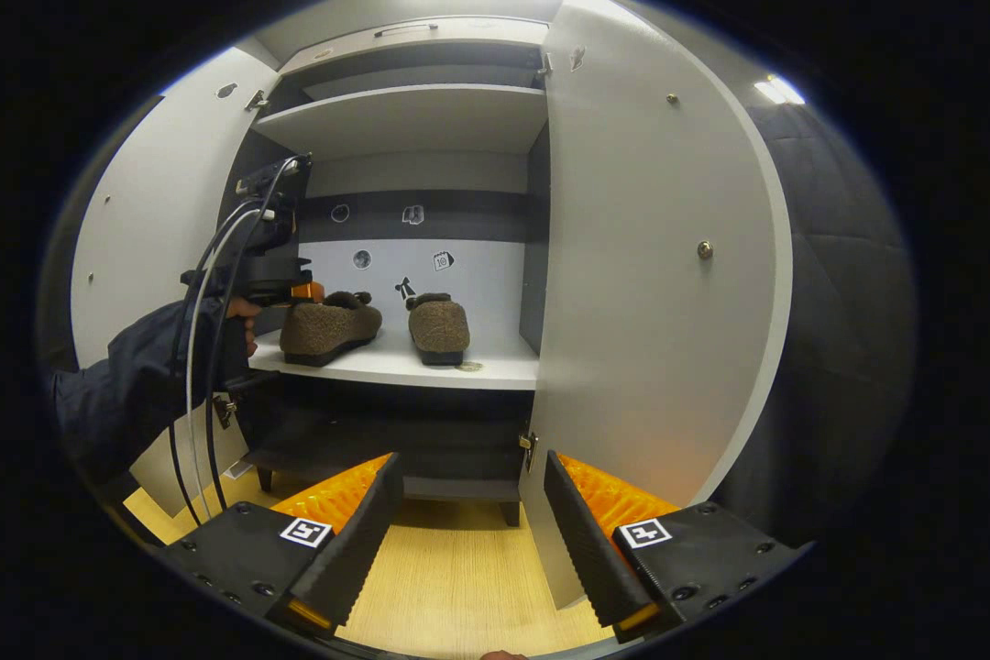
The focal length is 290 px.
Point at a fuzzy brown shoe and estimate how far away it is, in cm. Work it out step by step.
Position in the image: (440, 331)
Edges: (410, 333), (468, 326)
Span in pixels = sqrt((468 - 410)^2 + (333 - 326)^2) = 58 px
True span: about 7.5 cm
Distance from the camera = focal length * true span / span in pixels = 290 * 7.5 / 58 = 37.5 cm
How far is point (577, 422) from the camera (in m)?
0.210
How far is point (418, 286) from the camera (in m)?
0.579
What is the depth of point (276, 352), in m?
0.367
